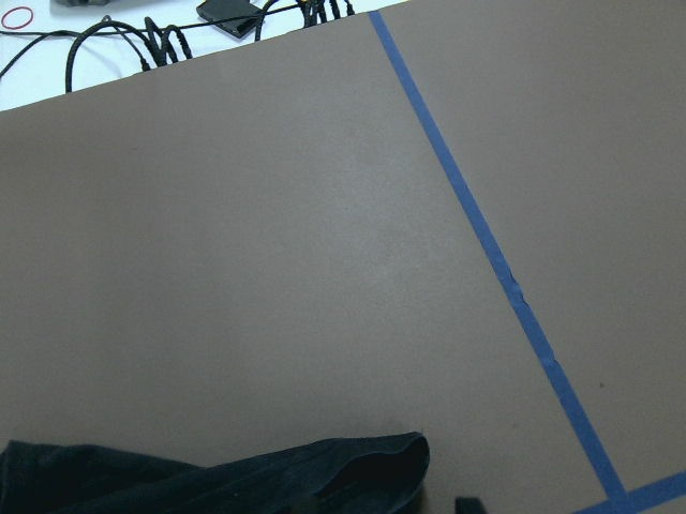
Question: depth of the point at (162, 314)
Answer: 31 cm

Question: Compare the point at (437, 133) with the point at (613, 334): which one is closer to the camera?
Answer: The point at (613, 334)

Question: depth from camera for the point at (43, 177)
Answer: 37 cm

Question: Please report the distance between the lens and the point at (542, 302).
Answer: 30 cm

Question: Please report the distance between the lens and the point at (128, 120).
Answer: 39 cm

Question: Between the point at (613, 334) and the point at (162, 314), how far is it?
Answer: 27 cm

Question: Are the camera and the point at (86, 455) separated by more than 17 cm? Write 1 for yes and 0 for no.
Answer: 1

